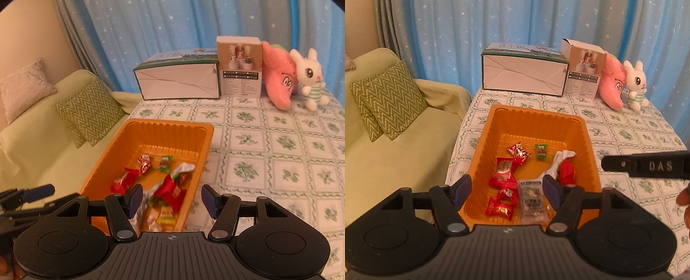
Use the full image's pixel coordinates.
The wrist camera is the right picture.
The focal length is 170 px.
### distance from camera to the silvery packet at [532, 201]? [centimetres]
Approximately 27.2 centimetres.

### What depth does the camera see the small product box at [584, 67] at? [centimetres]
Approximately 51.2 centimetres.

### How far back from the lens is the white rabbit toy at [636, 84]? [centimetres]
Approximately 50.7 centimetres.

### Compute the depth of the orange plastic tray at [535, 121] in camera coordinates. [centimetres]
Approximately 39.0 centimetres.

